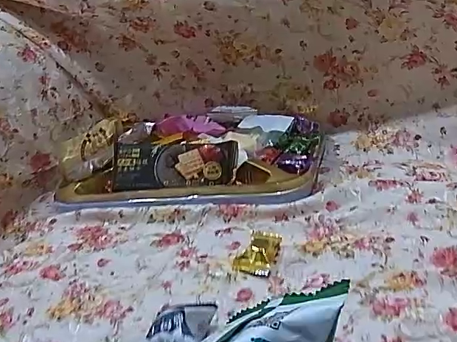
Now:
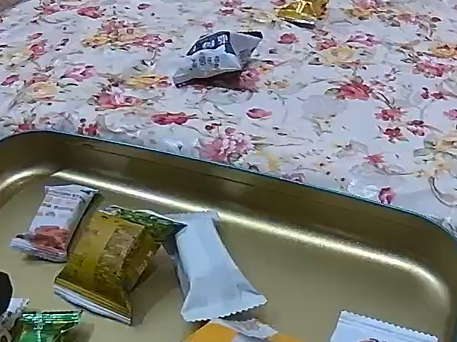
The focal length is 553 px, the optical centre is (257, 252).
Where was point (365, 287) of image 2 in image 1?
out of view
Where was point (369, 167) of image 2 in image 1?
out of view
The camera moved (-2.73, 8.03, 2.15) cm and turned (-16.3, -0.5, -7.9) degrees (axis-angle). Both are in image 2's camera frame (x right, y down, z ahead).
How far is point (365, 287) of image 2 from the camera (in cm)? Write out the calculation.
In image 1: out of view, so can't triangulate
Estimated depth ≈ 28.7 cm
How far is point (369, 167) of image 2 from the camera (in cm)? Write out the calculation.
In image 1: out of view, so can't triangulate
Estimated depth ≈ 31.3 cm
